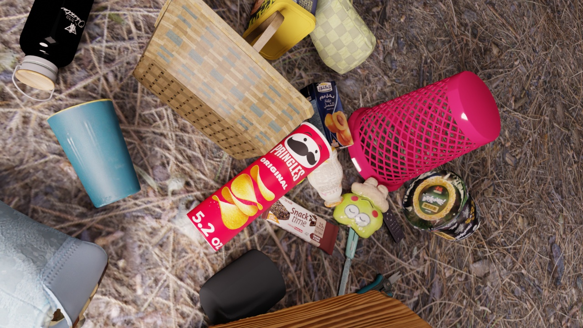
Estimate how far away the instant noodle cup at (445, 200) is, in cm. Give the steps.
Edge pixels: (403, 209), (479, 209)
Actual span across the view ≈ 15.9 cm
Apparent span = 479 - 403 = 76 px
Focal length ≈ 420 px
Depth = focal length × actual span / apparent span = 420 × 15.9 / 76 = 87.9 cm
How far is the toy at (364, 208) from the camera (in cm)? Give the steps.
Edge pixels: (374, 178), (342, 224)
Actual span across the view ≈ 10.3 cm
Apparent span = √((374 - 342)² + (224 - 178)²) = 56 px
Depth = focal length × actual span / apparent span = 420 × 10.3 / 56 = 77.2 cm
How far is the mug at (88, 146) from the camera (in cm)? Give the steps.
Edge pixels: (75, 105), (112, 203)
Actual span across the view ≈ 13.2 cm
Apparent span = √((112 - 75)² + (203 - 105)²) = 105 px
Depth = focal length × actual span / apparent span = 420 × 13.2 / 105 = 52.8 cm
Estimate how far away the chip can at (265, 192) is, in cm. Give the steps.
Edge pixels: (200, 233), (321, 133)
Actual span across the view ≈ 22.8 cm
Apparent span = √((321 - 200)² + (233 - 133)²) = 157 px
Depth = focal length × actual span / apparent span = 420 × 22.8 / 157 = 61.0 cm
